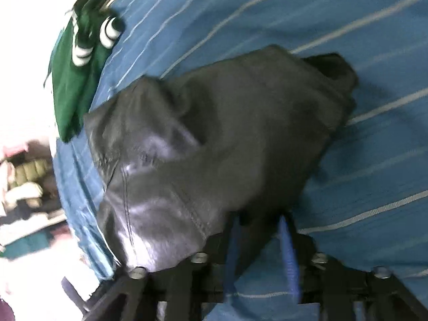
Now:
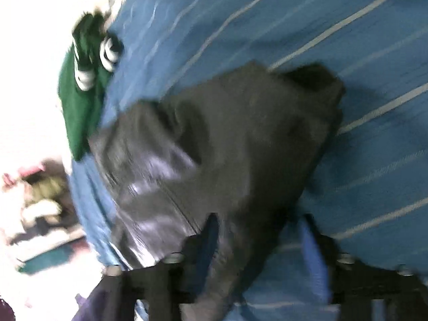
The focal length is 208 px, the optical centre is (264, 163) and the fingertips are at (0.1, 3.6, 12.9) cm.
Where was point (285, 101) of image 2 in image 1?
[306, 83]
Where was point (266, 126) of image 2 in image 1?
[283, 107]
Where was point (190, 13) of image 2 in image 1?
out of view
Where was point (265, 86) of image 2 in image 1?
[286, 67]
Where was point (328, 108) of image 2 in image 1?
[343, 96]
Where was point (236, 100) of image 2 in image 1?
[253, 80]
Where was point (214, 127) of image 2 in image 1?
[225, 106]
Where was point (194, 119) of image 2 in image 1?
[201, 98]
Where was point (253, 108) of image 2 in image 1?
[272, 89]
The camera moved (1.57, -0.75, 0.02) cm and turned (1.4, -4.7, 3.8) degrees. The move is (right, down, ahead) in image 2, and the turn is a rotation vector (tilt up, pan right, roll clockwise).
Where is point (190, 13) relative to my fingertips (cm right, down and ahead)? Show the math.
In image 1: out of view, so can't triangulate
Depth ≈ 16.3 cm
Right of the camera ≈ -7.7 cm
Down from the camera ≈ -15.5 cm
Offset = (right, down, depth) - fingertips = (-7.7, -15.5, 16.3) - (0.1, 3.6, 12.9) = (-7.8, -19.1, 3.4) cm
Is that point where the fingertips would close? no
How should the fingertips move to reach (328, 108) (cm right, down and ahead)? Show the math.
In image 1: (343, 96)
Lens distortion: too large to triangulate
Depth ≈ 11.0 cm
Right of the camera ≈ 3.6 cm
Down from the camera ≈ -3.1 cm
Offset = (right, down, depth) - fingertips = (3.6, -3.1, 11.0) - (0.1, 3.6, 12.9) = (3.5, -6.7, -1.9) cm
Is that point where the fingertips would close? no
